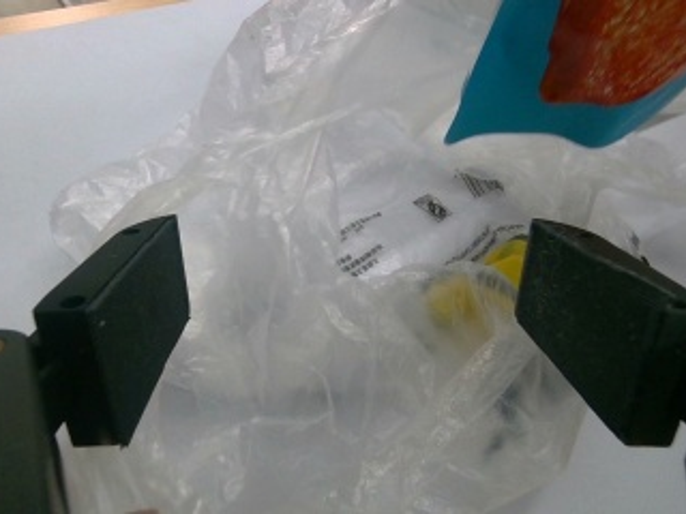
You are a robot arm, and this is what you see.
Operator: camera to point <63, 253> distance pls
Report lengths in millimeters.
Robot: 229 millimeters
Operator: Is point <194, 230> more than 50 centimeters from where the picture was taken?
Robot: no
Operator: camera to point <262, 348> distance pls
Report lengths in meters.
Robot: 0.209 meters
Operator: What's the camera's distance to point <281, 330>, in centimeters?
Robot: 21.4 centimeters
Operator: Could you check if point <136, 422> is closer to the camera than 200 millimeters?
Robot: yes
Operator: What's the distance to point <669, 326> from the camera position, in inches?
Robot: 2.9 inches
